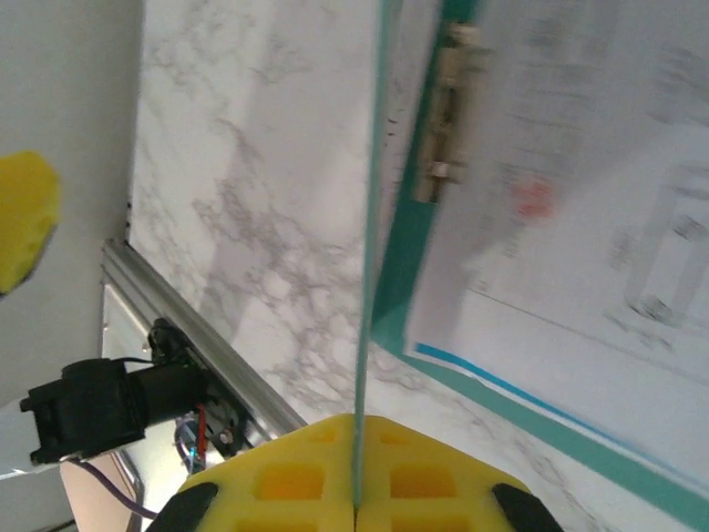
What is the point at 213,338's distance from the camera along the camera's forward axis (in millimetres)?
462

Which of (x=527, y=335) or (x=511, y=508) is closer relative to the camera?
(x=511, y=508)

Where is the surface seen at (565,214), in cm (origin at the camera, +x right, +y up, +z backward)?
(10.1, 2.6, -20.7)

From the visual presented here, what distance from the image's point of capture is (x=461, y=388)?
0.258m

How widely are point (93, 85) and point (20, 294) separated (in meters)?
0.308

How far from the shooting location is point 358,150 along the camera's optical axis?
293 mm

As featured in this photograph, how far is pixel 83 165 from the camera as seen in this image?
1.955ft

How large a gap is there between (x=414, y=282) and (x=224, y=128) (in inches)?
9.82

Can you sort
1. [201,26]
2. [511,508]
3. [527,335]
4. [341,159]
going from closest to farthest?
1. [511,508]
2. [527,335]
3. [341,159]
4. [201,26]

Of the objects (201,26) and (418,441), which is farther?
(201,26)

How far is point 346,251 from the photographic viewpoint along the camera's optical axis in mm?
312

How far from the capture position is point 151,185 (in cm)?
52.7

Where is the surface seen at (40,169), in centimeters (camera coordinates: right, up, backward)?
(-13.2, 4.2, -18.1)

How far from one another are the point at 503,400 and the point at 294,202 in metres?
0.210

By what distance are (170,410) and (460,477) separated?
0.447 meters

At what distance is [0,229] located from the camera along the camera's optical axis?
0.183 metres

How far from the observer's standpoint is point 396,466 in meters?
0.070

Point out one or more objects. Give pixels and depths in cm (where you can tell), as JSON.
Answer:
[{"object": "files", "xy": [576, 222], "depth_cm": 20.4}, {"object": "metal clip", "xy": [449, 111], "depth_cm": 24.3}, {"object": "cover", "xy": [371, 222]}]
